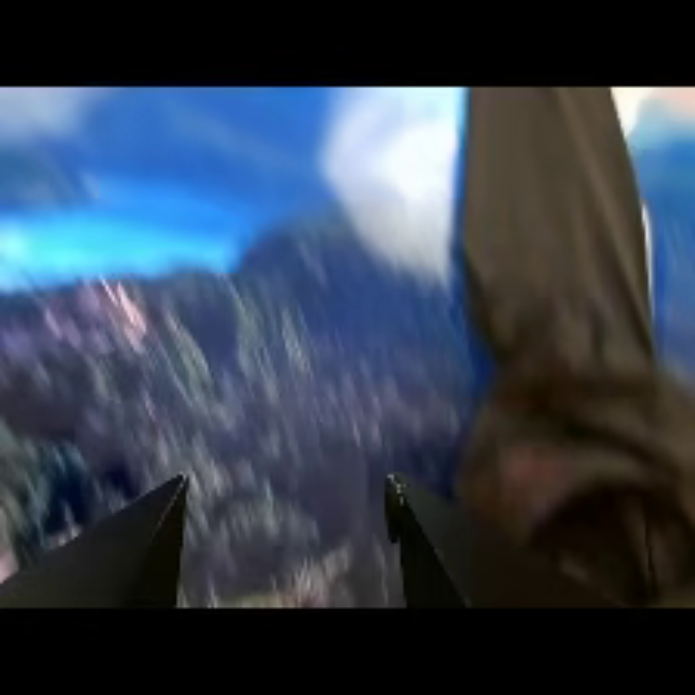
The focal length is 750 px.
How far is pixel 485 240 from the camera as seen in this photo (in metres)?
0.576

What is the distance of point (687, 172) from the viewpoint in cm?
65.2

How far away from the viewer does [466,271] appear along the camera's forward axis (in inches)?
22.38

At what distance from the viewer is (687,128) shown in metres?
0.656
